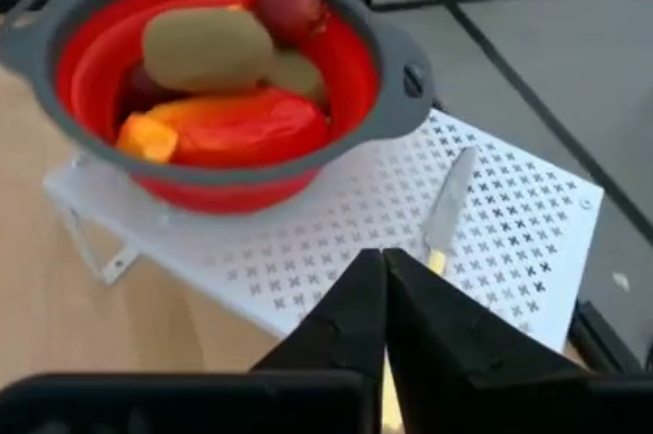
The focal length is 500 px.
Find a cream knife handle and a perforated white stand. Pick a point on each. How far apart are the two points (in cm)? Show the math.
Cream knife handle: at (433, 252), depth ~ 30.6 cm
Perforated white stand: at (263, 259), depth ~ 29.7 cm
Gap across the image ~ 10.2 cm
Depth gap = 30.6 - 29.7 = 0.9 cm
Distance = sqrt(gap across the image**2 + depth gap**2) = sqrt(10.2**2 + 0.9**2) = 10.2 cm
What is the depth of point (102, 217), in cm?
30.1
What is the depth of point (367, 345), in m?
0.06
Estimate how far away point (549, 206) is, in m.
0.35
